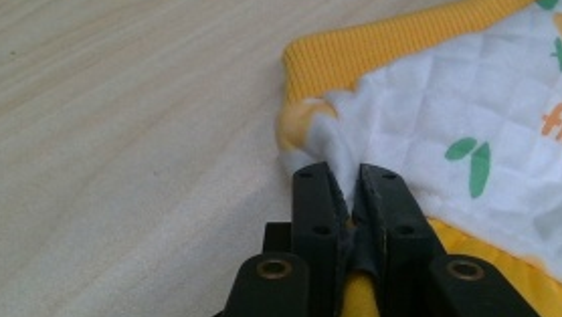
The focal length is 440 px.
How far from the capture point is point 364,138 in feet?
0.315

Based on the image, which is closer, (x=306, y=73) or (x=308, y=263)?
(x=308, y=263)

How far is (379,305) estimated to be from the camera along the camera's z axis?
0.078 metres

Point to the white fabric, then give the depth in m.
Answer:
[445,108], 0.094 m

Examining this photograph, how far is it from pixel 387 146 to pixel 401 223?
2.3 centimetres

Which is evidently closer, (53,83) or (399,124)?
(399,124)

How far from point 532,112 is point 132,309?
4.13 inches

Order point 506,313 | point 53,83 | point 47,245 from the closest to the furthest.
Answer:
1. point 506,313
2. point 47,245
3. point 53,83

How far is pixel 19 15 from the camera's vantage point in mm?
147

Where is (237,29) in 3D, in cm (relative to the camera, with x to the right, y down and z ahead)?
(-1.4, -4.1, 14.4)

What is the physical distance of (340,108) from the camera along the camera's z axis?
0.323 feet

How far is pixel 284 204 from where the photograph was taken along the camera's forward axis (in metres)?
0.119

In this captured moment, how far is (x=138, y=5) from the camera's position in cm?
14.8

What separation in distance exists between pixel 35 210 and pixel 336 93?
0.085 metres

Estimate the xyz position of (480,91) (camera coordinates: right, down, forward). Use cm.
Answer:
(4.4, -1.5, 9.4)

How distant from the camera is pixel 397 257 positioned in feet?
0.242

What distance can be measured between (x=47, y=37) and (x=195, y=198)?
2.90 inches

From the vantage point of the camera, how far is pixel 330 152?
0.315 ft
